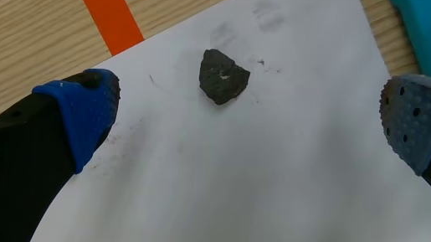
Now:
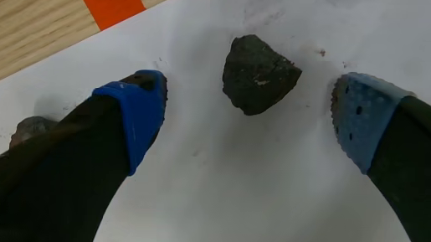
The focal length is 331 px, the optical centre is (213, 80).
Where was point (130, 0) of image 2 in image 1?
[134, 34]
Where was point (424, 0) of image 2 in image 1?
[317, 25]
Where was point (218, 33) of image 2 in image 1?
[193, 53]
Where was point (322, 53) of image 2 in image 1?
[262, 62]
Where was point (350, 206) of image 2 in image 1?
[299, 181]
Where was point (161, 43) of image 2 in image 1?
[154, 62]
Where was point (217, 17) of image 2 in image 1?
[192, 42]
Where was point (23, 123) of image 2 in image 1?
hidden
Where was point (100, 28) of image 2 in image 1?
[112, 54]
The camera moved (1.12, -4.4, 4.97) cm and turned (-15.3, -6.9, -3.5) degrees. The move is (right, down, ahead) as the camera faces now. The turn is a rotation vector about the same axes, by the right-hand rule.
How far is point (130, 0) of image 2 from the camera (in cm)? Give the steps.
In image 1: (134, 34)
Lens distortion: small
Corrected for the turn = (134, 34) rotated by (15.3, 6.9, 3.5) degrees = (177, -64)
Parallax in y = -64 − 0 = -64 px
Pixels from centre = -64 − 80 = -144 px
Depth = (focal length × move down − pixels from centre × move ahead) ÷ parallax = (331 × (-4.4) − (-144) × 4.97) ÷ (-64) = (-1456.4 − (-715.68)) ÷ (-64) = -740.72 ÷ (-64) = 11.6 cm
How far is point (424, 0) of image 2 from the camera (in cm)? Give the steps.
In image 1: (317, 25)
Lens distortion: small
Corrected for the turn = (317, 25) rotated by (15.3, 6.9, 3.5) degrees = (381, -69)
Parallax in y = -69 − 0 = -69 px
Pixels from centre = -69 − 80 = -149 px
Depth = (focal length × move down − pixels from centre × move ahead) ÷ parallax = (331 × (-4.4) − (-149) × 4.97) ÷ (-69) = (-1456.4 − (-740.53)) ÷ (-69) = -715.87 ÷ (-69) = 10.4 cm
